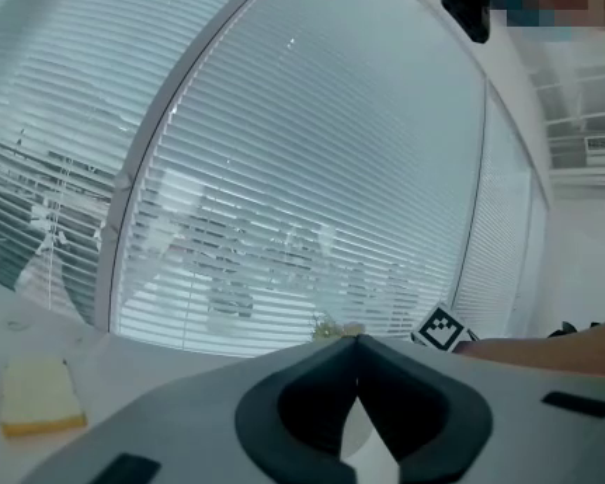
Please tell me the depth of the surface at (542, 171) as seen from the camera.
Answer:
121.9cm.
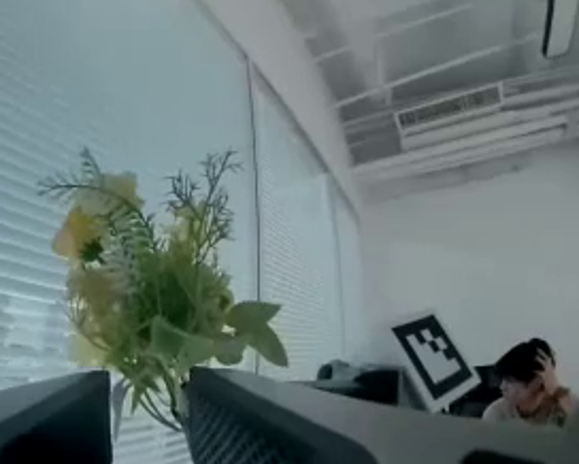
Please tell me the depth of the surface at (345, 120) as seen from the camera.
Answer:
321.6cm.
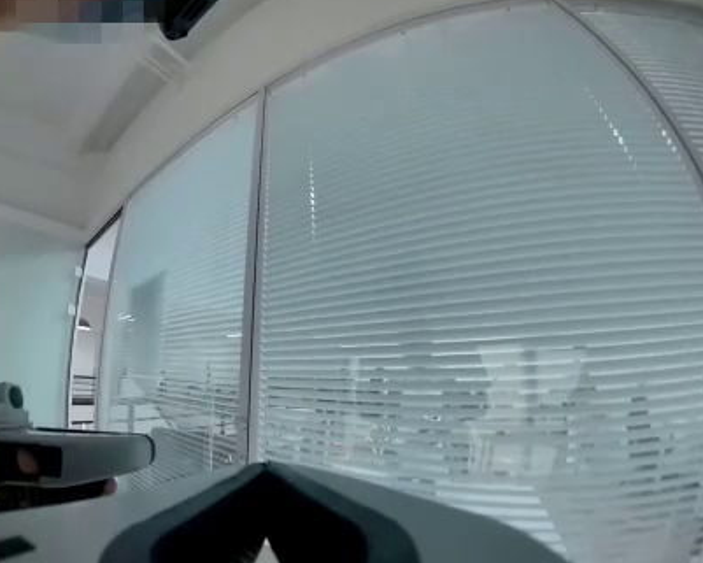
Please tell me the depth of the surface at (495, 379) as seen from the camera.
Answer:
42.9cm.
